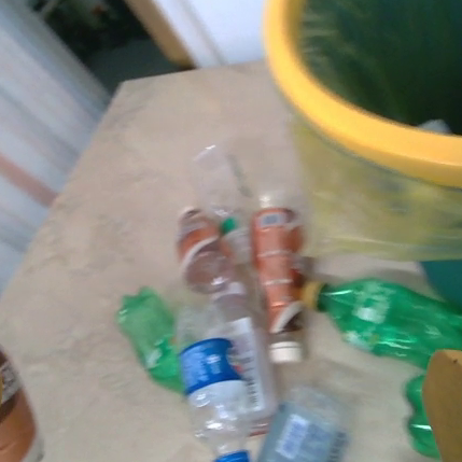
If a marble started at the bin seen at (381, 49) and rolled straight toward the left edge of the photo, would it cross the photo's centre line? Yes.
If the gripper and the bottle seen at (381, 316) were listed in the camera's left-to-right order, would the bottle seen at (381, 316) come first? No.
A stop to keep the bottle seen at (381, 316) from being shoved away by the gripper should go on which side of the bottle seen at (381, 316), right or left, in the camera's view? Right.
